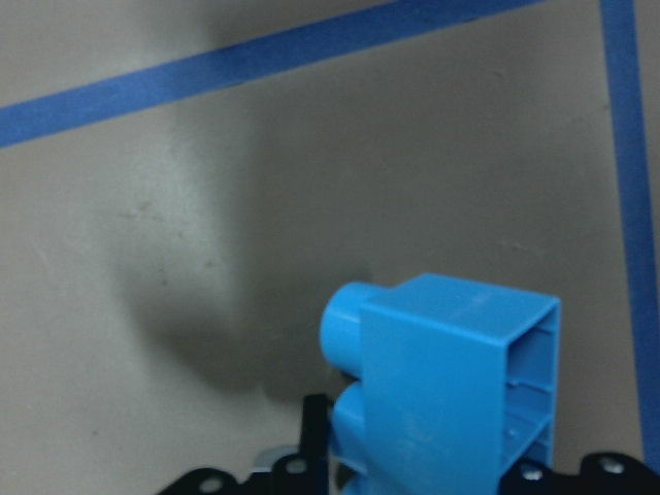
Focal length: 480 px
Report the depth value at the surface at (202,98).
~13.1 cm
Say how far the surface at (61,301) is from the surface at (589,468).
~14.7 cm
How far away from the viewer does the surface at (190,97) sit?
~13.1 cm
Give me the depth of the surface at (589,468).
~10.7 cm
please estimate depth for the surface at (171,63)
~12.8 cm
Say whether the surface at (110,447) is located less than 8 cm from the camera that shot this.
no
